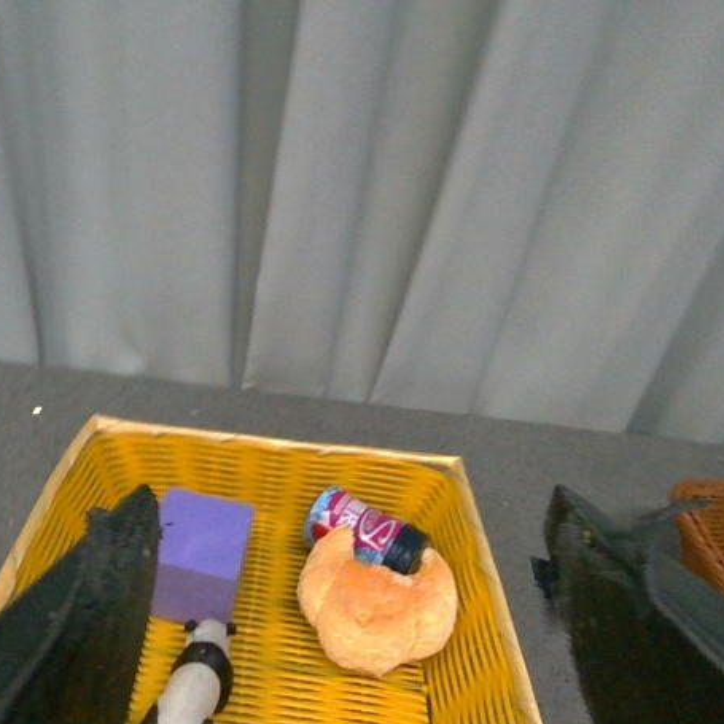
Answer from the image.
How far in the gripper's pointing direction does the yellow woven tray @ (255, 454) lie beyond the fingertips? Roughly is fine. About 0.31 m.
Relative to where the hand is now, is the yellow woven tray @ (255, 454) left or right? left
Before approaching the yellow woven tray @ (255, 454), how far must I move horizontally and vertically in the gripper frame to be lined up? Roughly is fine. 0.03 m to the left and 0.21 m down.
